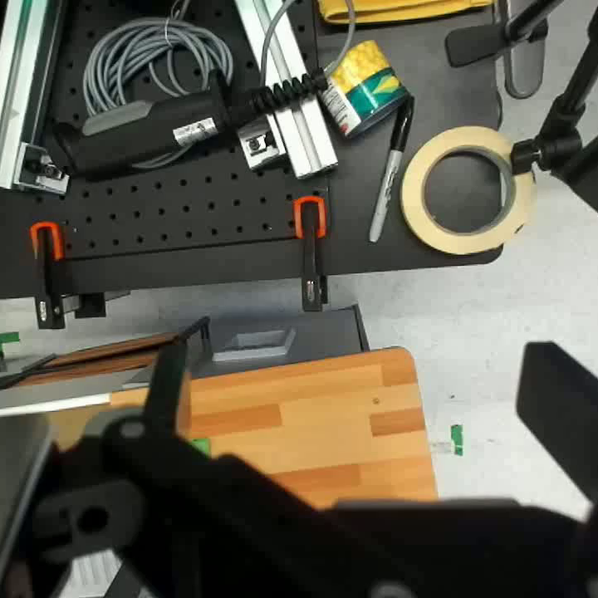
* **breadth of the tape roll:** 108 millimeters
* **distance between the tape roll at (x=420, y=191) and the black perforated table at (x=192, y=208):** 212 millimeters
